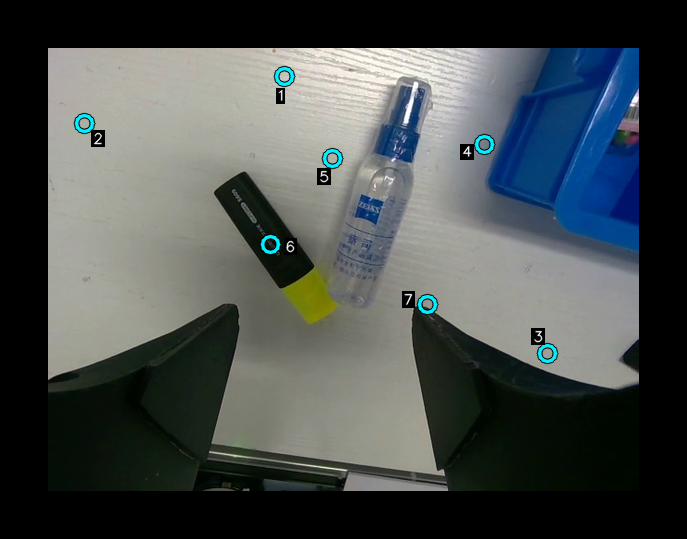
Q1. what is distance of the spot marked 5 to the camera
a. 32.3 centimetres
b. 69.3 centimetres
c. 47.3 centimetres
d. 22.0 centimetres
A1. d.

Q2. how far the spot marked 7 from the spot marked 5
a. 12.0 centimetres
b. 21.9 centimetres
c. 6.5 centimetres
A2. a.

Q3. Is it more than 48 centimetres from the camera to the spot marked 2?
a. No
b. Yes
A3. a.

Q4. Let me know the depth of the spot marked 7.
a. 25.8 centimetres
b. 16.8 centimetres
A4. a.

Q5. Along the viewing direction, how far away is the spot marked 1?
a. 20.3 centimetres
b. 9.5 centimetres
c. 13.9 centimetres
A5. a.

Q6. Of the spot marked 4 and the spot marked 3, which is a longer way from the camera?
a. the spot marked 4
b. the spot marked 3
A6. b.

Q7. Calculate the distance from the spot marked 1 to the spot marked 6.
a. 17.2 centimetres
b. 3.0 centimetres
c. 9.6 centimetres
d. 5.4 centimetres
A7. c.

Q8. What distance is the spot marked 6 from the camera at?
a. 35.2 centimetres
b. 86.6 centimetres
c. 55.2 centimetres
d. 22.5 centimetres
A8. d.

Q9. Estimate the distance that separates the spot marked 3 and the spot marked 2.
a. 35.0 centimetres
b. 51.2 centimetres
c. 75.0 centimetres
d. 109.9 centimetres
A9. a.

